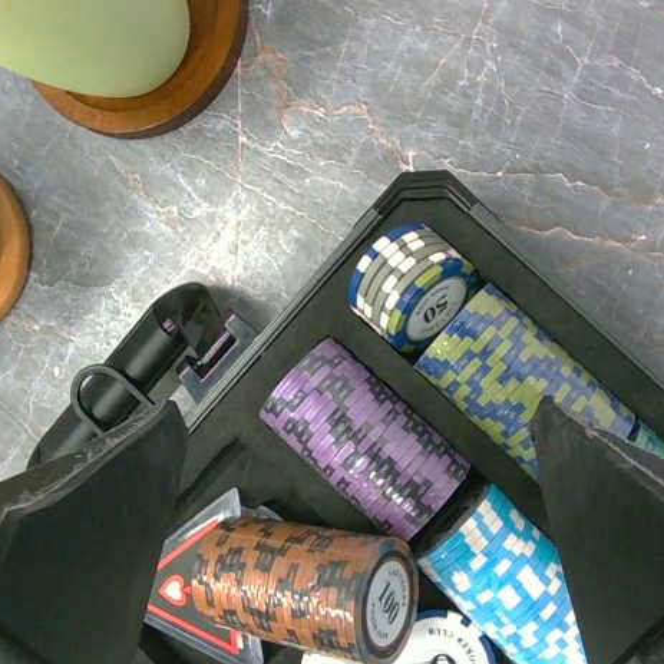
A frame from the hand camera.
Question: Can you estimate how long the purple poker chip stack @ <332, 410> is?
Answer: 6.7 centimetres

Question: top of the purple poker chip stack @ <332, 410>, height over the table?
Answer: 6.9 centimetres

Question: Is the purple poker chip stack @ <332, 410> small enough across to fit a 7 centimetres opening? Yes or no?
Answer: yes

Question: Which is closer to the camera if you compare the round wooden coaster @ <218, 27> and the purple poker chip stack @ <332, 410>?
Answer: the purple poker chip stack

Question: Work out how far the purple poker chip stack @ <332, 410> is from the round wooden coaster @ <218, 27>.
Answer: 17.8 centimetres

